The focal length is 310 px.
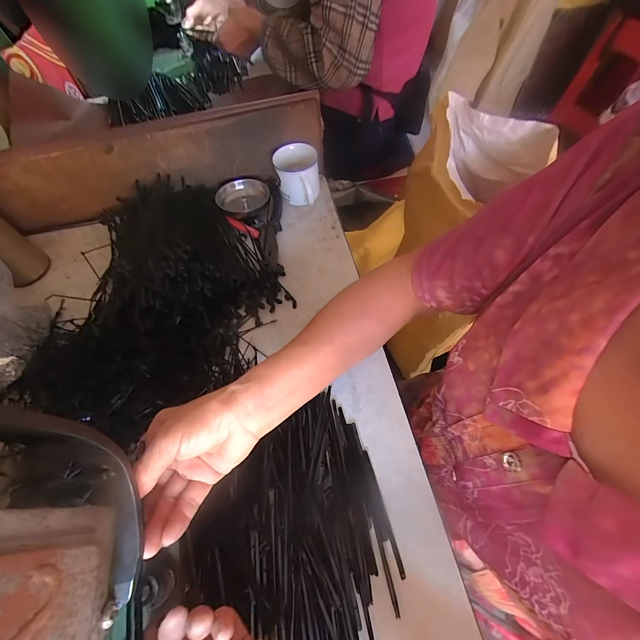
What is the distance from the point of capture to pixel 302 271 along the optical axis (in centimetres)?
43.3

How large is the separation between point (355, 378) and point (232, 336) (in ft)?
0.518

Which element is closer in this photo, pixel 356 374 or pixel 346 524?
pixel 346 524

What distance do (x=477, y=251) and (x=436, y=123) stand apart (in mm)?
688

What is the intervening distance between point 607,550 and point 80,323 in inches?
20.18

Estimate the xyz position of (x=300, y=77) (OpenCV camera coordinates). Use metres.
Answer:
(-0.043, -0.542, 0.700)

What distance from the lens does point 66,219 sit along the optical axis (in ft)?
1.681

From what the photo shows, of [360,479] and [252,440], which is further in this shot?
[360,479]

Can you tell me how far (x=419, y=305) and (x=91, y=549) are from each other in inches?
11.51

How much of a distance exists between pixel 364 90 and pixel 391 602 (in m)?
0.907

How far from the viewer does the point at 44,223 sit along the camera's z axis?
0.508 metres

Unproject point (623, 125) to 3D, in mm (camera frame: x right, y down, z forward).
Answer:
(170, -110, 176)

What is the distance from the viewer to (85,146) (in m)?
0.430

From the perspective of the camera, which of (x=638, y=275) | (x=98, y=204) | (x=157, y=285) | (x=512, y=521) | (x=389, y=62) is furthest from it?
(x=389, y=62)

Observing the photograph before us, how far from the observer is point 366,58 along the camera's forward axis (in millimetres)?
634

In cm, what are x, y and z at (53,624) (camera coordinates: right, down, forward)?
(-9.9, 11.4, 11.7)

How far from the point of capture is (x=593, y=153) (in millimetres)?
186

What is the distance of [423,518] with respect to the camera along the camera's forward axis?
28.0 cm

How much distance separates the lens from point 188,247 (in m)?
0.401

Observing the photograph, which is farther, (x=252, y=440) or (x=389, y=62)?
(x=389, y=62)

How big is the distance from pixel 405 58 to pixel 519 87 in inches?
77.31

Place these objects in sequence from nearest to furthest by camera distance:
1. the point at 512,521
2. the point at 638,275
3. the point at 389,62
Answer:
1. the point at 638,275
2. the point at 512,521
3. the point at 389,62

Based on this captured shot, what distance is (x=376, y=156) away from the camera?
910 mm
